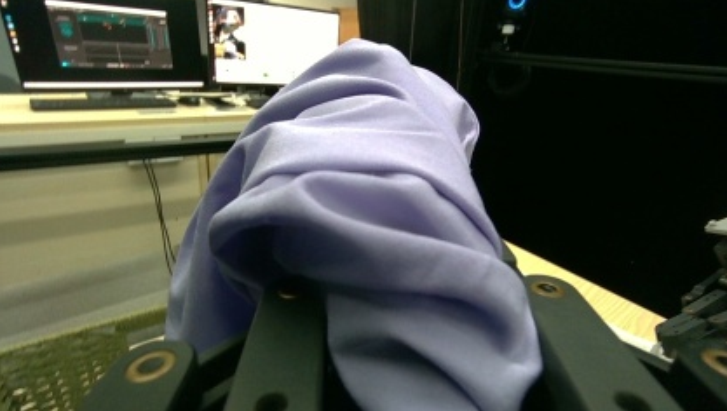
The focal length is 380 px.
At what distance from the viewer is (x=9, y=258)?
3.775ft

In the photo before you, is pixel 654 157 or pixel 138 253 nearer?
pixel 654 157

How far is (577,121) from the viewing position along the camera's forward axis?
1.344 meters

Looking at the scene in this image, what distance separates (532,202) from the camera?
157.3 centimetres

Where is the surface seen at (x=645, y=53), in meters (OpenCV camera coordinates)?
(0.842, -0.455, 1.120)

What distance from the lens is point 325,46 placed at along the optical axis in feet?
6.151

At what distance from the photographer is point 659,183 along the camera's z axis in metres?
1.161

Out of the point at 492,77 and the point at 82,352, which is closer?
the point at 82,352

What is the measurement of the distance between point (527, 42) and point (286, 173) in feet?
5.427

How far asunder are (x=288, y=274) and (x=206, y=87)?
180.1 centimetres

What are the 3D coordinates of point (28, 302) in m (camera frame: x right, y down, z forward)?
(-1.087, 0.314, 1.217)

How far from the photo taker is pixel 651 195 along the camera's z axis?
118.6 cm

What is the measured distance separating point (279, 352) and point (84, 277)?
1.577 m

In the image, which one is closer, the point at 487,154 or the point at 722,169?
the point at 722,169

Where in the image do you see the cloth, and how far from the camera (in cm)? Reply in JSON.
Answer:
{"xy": [368, 213], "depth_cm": 7.0}

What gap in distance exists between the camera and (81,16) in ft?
4.392

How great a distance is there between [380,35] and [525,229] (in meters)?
1.293

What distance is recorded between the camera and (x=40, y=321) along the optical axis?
4.045 feet
